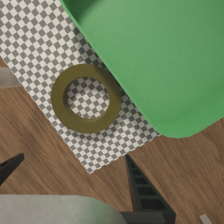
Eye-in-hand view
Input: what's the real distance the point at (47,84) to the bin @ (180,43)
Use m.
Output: approximately 0.231 m
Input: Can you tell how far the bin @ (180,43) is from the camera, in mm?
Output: approximately 221 mm
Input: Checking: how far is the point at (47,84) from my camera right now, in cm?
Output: approximately 24.2 cm
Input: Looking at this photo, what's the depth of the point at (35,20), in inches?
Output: approximately 8.5 in
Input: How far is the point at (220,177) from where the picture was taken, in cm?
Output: approximately 127.2 cm
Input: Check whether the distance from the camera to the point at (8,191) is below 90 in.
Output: yes
